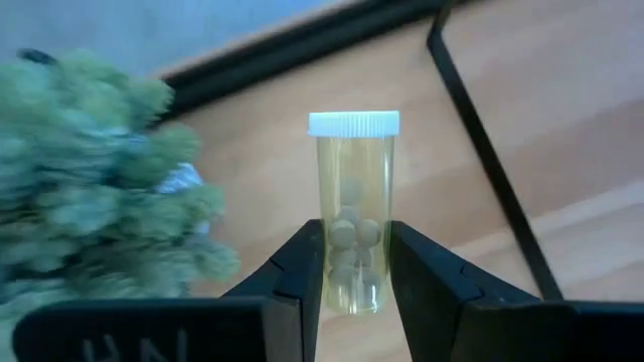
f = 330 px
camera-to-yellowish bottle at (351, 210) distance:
0.099 m
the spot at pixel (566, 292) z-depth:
0.190 m
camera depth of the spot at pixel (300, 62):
0.209 m
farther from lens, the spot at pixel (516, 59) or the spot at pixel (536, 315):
the spot at pixel (516, 59)
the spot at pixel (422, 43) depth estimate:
0.211 m
